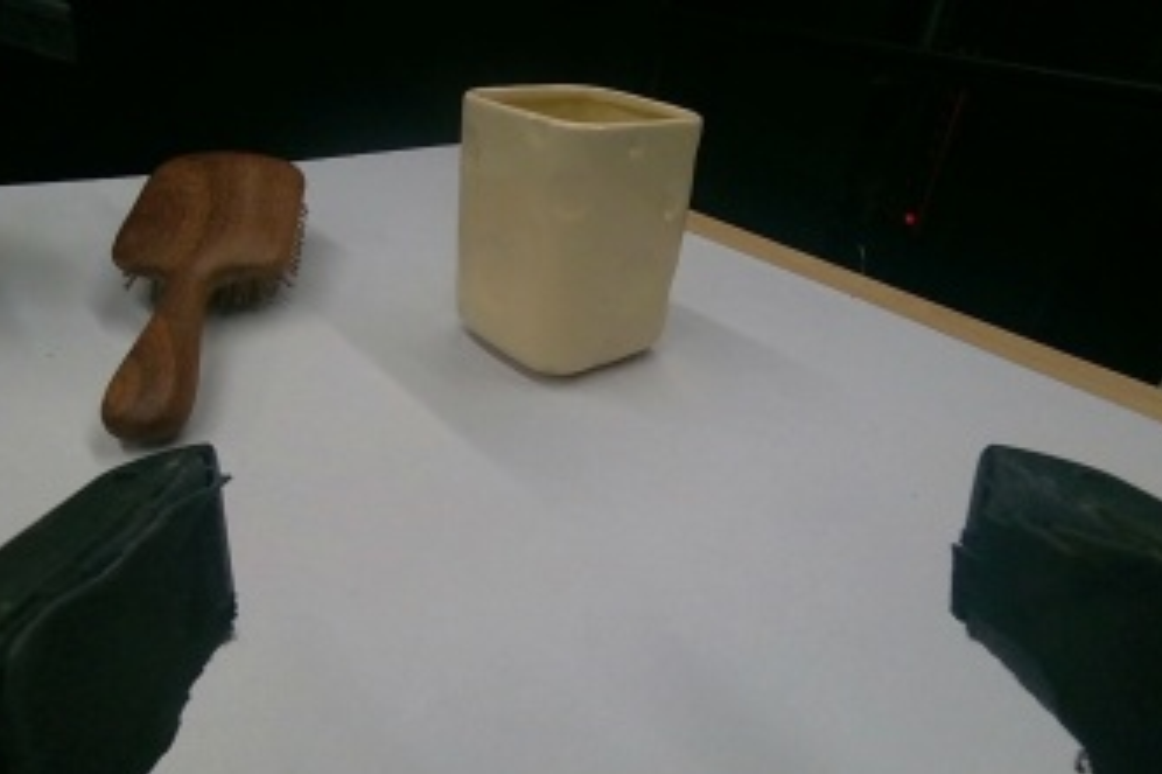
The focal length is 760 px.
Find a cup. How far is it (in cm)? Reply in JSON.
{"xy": [575, 222], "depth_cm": 29.6}
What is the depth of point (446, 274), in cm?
43.7
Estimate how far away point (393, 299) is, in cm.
40.4
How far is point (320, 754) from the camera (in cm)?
18.0
